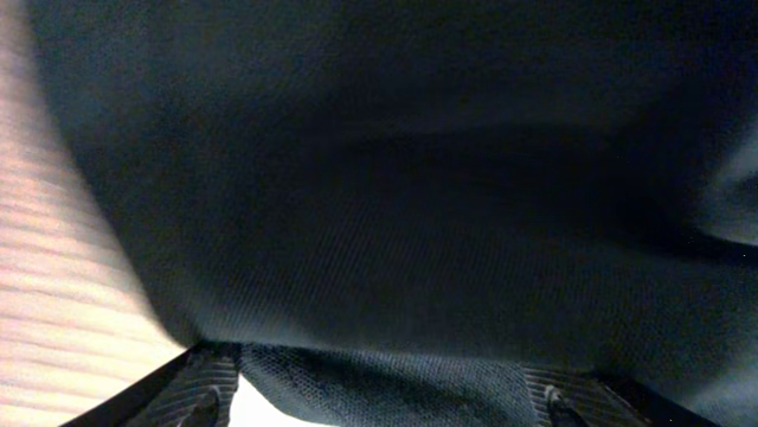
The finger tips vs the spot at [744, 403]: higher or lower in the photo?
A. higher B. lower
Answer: A
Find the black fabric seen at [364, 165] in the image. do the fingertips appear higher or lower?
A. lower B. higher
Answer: A
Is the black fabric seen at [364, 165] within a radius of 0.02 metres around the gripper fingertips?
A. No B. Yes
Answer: A
